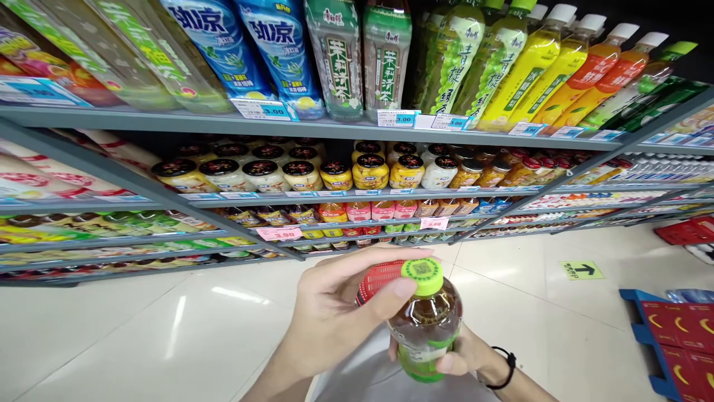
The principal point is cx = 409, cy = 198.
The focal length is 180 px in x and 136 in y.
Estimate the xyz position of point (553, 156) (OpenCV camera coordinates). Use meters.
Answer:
(0.522, -0.204, 0.644)

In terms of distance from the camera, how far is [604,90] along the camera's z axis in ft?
1.12

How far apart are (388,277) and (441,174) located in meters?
1.12

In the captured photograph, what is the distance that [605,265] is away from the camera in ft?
5.91

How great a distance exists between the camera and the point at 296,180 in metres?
0.47

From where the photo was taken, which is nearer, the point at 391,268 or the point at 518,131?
the point at 518,131

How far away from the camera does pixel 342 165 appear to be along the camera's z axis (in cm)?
48.8

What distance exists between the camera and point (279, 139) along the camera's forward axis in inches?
20.51

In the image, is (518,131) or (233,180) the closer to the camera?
(518,131)

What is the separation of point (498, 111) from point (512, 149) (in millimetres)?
328

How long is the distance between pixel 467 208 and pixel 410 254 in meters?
0.75

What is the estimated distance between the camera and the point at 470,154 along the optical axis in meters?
0.66

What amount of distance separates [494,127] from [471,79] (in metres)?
0.13

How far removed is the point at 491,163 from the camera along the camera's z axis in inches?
23.65

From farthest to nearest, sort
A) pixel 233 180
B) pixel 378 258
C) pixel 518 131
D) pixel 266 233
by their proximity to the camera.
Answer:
pixel 266 233, pixel 233 180, pixel 518 131, pixel 378 258

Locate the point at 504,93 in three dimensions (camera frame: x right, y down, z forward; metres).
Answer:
(0.172, -0.253, 0.320)

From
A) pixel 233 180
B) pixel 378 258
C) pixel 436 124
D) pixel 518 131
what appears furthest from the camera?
pixel 233 180

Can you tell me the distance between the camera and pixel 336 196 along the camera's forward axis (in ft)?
1.79

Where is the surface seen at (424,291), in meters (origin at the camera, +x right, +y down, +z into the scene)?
(0.010, 0.081, 0.118)

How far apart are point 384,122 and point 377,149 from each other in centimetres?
18.9

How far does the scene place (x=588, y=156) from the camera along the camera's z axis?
2.250 ft

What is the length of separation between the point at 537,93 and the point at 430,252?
0.43m
